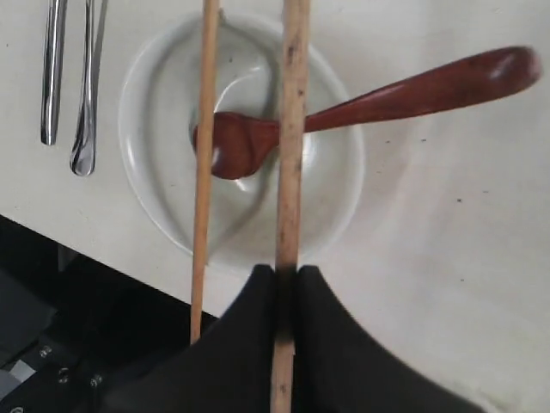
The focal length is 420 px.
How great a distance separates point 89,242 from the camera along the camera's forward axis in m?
0.336

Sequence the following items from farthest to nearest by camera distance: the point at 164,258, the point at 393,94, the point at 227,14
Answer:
the point at 164,258 → the point at 227,14 → the point at 393,94

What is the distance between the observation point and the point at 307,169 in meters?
0.239

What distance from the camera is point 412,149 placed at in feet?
0.746

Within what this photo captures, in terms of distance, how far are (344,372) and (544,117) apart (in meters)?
0.190

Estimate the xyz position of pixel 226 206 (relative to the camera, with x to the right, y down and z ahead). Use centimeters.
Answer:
(-2.9, 1.0, 25.5)

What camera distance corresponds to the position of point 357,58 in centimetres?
22.5

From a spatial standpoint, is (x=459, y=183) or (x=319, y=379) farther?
(x=459, y=183)

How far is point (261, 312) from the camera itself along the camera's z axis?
8.7cm

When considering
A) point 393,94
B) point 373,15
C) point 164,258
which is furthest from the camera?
point 164,258

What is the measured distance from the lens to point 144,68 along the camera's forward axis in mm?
214

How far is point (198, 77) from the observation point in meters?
0.240

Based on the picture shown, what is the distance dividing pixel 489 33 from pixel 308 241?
130mm

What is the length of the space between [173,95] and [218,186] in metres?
0.060

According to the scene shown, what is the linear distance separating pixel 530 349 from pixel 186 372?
235mm

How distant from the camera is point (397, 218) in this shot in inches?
9.45

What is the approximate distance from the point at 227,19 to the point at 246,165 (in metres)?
0.079

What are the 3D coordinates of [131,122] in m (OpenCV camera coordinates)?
(-0.076, -0.036, 0.226)

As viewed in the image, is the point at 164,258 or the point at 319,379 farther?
the point at 164,258

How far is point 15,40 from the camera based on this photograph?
12.06 inches

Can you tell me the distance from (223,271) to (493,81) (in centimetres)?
15.2

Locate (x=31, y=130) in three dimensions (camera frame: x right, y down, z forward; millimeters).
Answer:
(-185, -45, 325)
